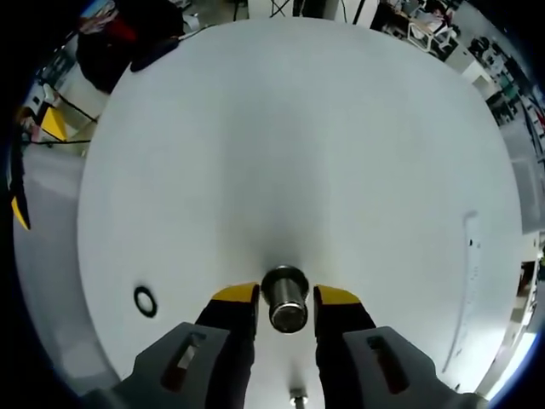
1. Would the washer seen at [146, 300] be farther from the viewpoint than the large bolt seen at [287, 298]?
Yes.
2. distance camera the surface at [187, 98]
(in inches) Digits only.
6.6
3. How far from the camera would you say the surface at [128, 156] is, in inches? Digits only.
6.1
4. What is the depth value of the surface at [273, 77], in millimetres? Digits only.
172
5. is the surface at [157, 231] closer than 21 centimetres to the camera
Yes.
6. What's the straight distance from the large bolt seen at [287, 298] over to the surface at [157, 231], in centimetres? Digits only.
13.5
